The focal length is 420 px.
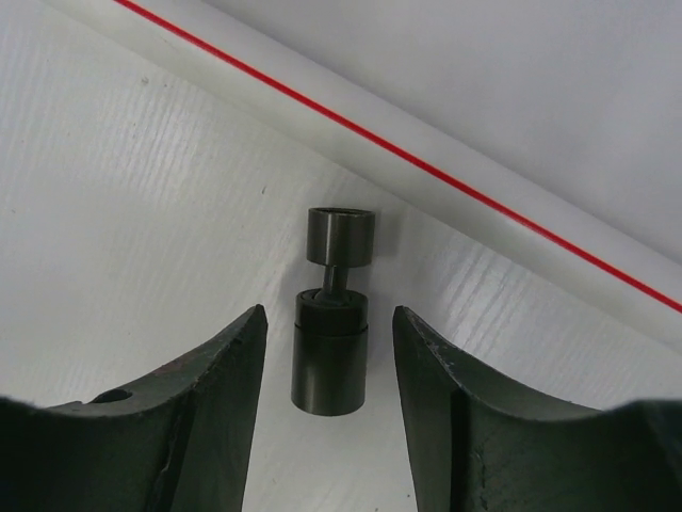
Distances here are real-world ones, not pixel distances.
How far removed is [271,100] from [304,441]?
0.135m

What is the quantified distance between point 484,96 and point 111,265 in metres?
0.159

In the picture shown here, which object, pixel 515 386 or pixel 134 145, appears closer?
pixel 515 386

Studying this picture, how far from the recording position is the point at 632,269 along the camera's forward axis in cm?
12.7

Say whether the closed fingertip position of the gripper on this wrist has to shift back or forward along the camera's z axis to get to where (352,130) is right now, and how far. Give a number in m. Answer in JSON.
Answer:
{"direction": "back", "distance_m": 0.023}

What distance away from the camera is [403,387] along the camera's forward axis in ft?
0.415

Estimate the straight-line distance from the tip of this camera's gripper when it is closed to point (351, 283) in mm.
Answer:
18

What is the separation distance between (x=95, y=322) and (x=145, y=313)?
0.024 metres

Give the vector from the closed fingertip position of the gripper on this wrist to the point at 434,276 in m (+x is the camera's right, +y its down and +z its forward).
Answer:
(0.039, -0.014, 0.008)

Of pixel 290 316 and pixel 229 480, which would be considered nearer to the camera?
pixel 229 480

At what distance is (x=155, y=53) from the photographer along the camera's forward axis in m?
0.137

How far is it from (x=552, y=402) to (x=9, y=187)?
8.10 inches

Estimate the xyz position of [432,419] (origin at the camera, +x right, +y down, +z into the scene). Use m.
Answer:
(0.020, 0.035, 0.090)

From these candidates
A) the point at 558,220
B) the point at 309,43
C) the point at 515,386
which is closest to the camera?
the point at 515,386

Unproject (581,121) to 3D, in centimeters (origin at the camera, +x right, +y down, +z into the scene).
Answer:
(8.3, -4.8, 14.3)

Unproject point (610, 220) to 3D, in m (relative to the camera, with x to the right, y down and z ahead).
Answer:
(0.096, -0.014, 0.148)

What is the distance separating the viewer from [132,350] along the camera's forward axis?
0.582ft

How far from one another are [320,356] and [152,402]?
0.079 meters

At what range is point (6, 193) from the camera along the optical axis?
0.558 feet

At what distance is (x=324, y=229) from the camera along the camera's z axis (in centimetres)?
14.0

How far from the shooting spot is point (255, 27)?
0.484 feet

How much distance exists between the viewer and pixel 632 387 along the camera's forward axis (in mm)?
157

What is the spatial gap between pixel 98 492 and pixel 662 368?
0.600ft

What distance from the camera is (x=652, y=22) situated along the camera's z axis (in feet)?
0.446

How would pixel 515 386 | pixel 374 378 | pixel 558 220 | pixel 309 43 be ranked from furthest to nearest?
pixel 374 378
pixel 309 43
pixel 558 220
pixel 515 386

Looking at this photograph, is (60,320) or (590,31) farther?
(60,320)

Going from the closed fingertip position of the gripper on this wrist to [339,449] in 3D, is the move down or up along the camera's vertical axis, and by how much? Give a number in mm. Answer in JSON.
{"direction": "down", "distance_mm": 60}
